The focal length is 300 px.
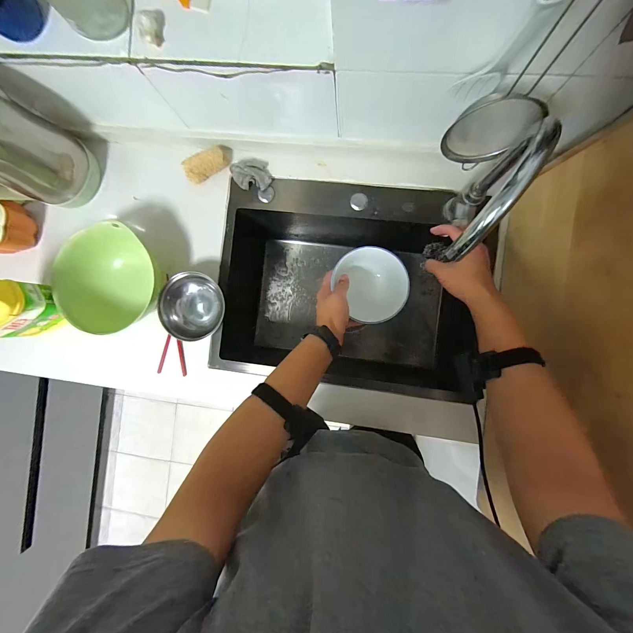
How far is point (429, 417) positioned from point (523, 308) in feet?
1.54

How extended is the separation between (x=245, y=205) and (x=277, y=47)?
0.29 metres

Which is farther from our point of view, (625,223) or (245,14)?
(245,14)

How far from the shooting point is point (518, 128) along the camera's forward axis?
0.42 metres

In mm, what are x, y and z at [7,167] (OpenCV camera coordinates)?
(-598, -289, 575)

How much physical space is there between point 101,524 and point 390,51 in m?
2.09

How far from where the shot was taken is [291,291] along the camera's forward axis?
0.92 meters

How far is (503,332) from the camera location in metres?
0.40

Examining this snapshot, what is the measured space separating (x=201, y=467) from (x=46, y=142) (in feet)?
2.26

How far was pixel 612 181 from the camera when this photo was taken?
40.1cm

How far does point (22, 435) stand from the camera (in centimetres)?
106.6

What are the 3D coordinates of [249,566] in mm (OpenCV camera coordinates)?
(-57, 212, 252)

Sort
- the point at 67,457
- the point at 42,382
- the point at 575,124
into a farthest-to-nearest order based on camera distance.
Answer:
the point at 67,457 → the point at 42,382 → the point at 575,124

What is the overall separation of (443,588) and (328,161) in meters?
0.70

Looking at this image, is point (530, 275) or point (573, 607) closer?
point (573, 607)

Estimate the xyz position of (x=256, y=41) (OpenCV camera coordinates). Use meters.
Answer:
(-0.098, -0.451, 0.488)

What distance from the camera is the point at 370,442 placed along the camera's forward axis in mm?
568

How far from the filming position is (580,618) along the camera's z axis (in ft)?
0.70

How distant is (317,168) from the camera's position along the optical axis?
2.163 feet

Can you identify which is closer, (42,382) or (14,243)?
(14,243)

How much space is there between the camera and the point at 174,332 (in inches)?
25.12

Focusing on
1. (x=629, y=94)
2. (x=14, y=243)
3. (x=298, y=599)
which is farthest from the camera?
(x=14, y=243)

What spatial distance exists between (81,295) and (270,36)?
0.60 meters
